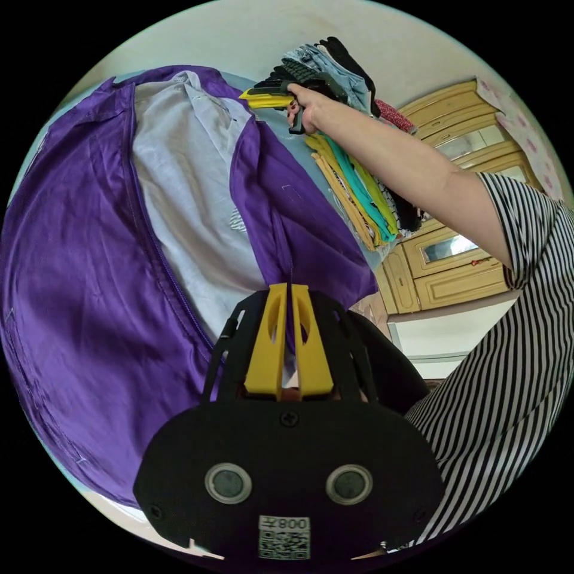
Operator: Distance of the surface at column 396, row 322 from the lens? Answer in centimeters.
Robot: 189.1 centimeters
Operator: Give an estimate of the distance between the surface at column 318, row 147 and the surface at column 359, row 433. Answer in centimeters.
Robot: 67.7 centimeters
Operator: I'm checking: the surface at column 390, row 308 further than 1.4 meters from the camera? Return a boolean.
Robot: true
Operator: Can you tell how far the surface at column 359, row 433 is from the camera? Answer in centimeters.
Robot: 4.1 centimeters
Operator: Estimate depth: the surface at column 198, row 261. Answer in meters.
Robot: 0.178 meters
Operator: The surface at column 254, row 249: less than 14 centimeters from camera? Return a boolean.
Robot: false
